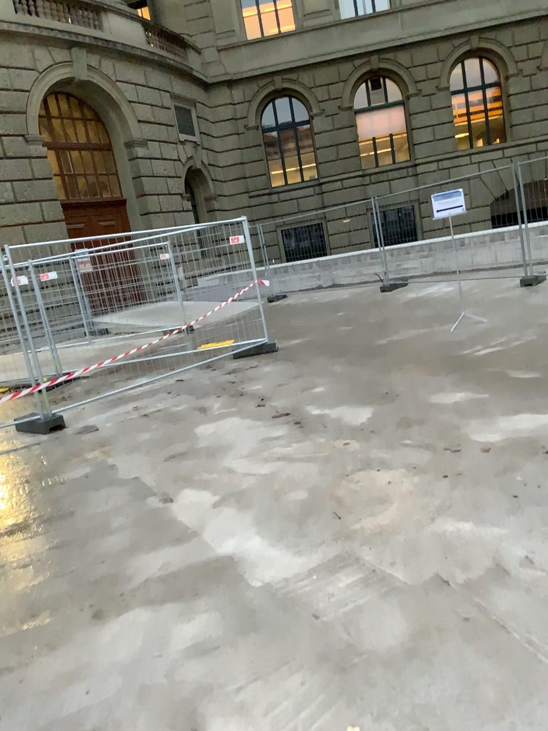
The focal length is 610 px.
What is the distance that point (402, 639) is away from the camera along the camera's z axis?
7.10 feet

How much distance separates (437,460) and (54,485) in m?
2.78

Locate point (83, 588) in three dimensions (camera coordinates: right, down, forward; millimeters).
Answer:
(-925, 1124, 2951)

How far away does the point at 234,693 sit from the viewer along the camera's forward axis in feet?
6.68

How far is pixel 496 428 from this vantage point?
13.4ft

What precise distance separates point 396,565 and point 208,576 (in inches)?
34.4

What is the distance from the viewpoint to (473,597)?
7.65ft

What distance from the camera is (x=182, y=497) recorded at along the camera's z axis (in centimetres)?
388

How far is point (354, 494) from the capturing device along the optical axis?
138 inches

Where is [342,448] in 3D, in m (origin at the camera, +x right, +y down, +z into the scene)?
(0.49, 0.64, 4.29)

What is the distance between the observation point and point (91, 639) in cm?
250

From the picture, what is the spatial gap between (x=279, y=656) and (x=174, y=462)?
2.53 m

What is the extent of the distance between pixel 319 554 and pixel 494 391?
2.70 meters

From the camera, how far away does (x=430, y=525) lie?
2.96 metres

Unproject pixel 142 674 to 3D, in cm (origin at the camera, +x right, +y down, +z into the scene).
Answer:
(-48, 116, 222)

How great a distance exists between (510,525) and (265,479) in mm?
1624

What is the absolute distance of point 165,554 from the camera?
3148mm
